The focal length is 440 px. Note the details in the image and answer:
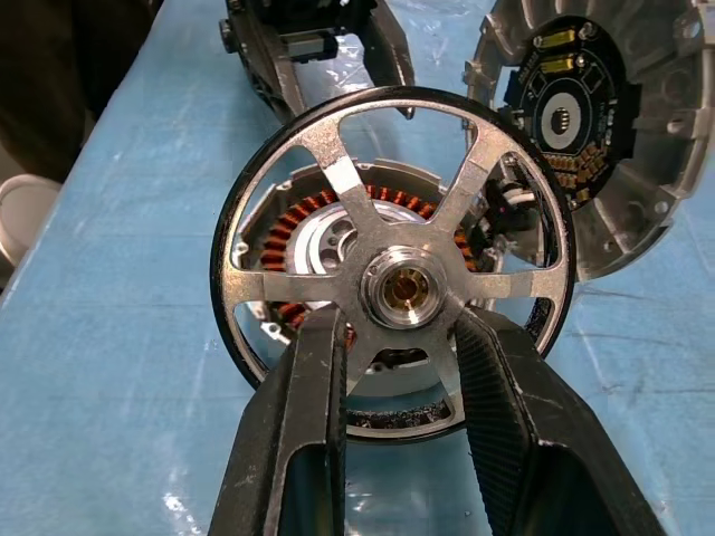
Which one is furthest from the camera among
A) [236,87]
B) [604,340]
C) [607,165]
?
[236,87]

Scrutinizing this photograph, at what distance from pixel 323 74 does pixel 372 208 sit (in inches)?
8.87

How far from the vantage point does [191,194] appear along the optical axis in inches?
8.45

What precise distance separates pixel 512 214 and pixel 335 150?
3.21 inches

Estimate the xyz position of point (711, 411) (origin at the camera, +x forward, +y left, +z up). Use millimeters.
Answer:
(163, -135, -54)

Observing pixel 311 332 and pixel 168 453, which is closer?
pixel 311 332

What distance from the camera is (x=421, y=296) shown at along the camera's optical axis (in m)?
0.094

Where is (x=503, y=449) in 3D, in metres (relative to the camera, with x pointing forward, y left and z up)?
(0.068, -0.024, -0.028)

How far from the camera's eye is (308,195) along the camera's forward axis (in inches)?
5.75

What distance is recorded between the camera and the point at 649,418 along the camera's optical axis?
0.160 metres

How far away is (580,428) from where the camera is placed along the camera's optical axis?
62 millimetres

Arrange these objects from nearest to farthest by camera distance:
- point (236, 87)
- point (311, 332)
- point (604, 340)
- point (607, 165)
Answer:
point (311, 332) < point (607, 165) < point (604, 340) < point (236, 87)

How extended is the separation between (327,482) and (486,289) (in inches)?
2.17

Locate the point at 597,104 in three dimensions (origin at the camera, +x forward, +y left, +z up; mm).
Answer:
(122, -69, 46)

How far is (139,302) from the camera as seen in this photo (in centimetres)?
17.7

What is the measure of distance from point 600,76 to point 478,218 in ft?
0.192

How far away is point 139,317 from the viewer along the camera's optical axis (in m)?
0.173

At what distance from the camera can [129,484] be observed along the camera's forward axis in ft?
0.454

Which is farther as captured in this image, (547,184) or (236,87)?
(236,87)

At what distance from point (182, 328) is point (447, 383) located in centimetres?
11.1

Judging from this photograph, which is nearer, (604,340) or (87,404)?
(87,404)

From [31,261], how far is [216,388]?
0.333ft

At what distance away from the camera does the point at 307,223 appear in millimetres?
139
